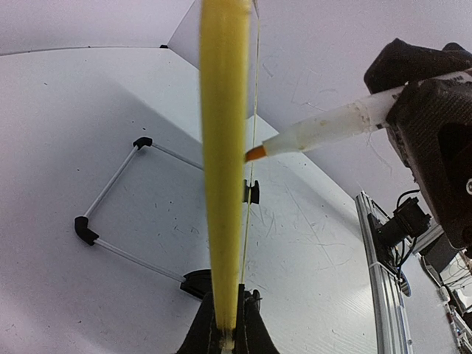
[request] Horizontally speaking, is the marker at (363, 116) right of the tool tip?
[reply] Yes
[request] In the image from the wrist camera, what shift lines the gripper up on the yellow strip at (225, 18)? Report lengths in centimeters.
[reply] The move is 0.1 centimeters left and 9.3 centimeters up.
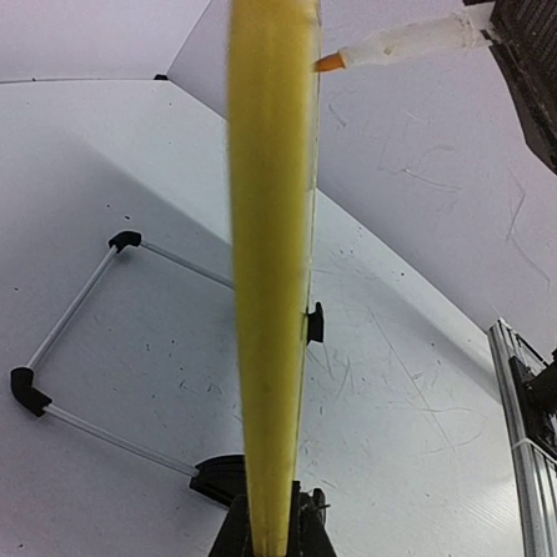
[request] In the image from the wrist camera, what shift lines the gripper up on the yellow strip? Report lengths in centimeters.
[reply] The move is 0.0 centimeters left and 9.3 centimeters up.
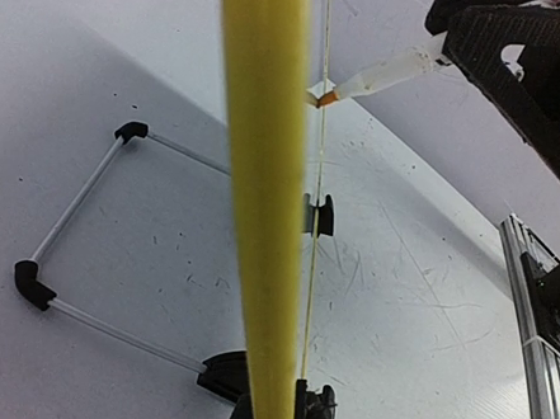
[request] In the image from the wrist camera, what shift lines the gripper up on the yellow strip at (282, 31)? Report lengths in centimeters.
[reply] The move is 0.0 centimeters left and 8.4 centimeters up.
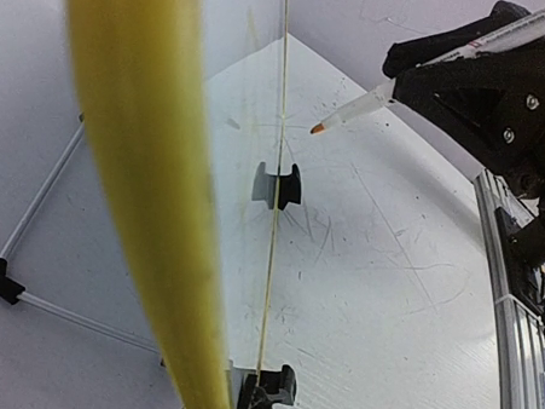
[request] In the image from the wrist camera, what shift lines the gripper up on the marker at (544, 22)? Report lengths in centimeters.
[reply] The move is 13.5 centimeters right and 9.7 centimeters up.
